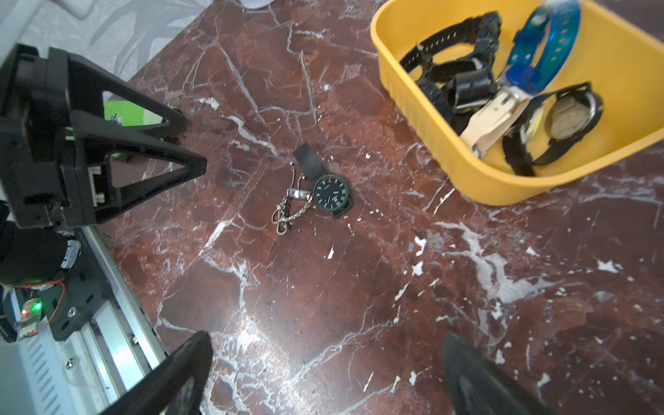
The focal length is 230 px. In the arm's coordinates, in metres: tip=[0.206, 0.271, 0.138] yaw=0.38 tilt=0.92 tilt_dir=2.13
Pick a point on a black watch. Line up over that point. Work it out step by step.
Black watch: pixel (330, 192)
Spot straight below the gripper: (358, 334)
Gap right in the picture ≈ -0.022 m
Gap up in the picture ≈ 0.128 m
Picture right, in the arm's axes = (cos(yaw), sin(yaw)) = (cos(0.38), sin(0.38)) = (0.929, 0.371)
Picture up, in the arm's axes = (-sin(yaw), cos(yaw)) = (-0.371, 0.929)
Move = gap right × picture right + gap up × picture up = -0.022 × (0.929, 0.371) + 0.128 × (-0.371, 0.929) = (-0.068, 0.111) m
New position = tip + move = (0.206, 0.271) + (-0.068, 0.111) = (0.138, 0.382) m
Length of the move = √((-0.068)² + 0.111²) = 0.130 m
Lined up to begin with (within 0.02 m)? 0.130 ≥ 0.02, so no
